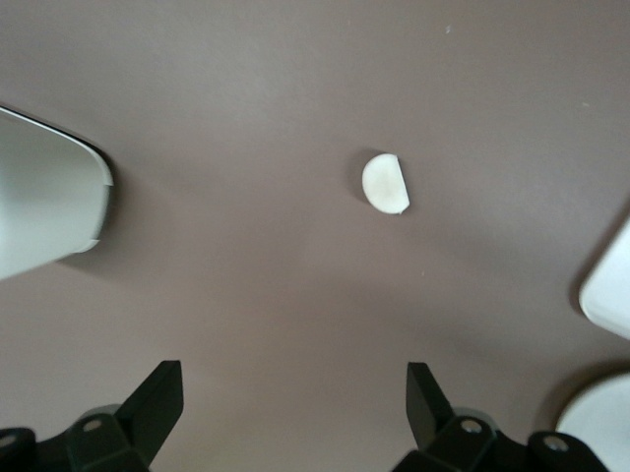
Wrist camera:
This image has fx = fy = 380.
- 3D dist the point at 272,157 to the point at 92,202: 20.1 cm
- spatial distance the point at 166,196 to the point at 461,173: 34.1 cm
- line length the point at 71,422 to the point at 452,350: 54.1 cm
- sensor-to-point at 92,202 distance: 41.0 cm
- farther from viewpoint the point at 71,422 vs the point at 272,157: the point at 71,422
